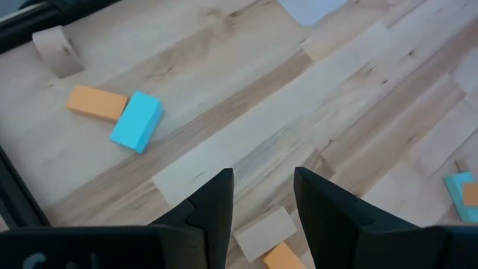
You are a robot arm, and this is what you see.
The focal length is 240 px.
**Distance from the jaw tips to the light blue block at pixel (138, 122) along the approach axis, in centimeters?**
15 centimeters.

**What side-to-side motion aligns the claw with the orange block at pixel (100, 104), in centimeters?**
Left: 17 centimeters.

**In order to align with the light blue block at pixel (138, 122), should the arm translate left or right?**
Left.

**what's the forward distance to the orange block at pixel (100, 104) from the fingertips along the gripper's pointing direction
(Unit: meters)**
0.17 meters.

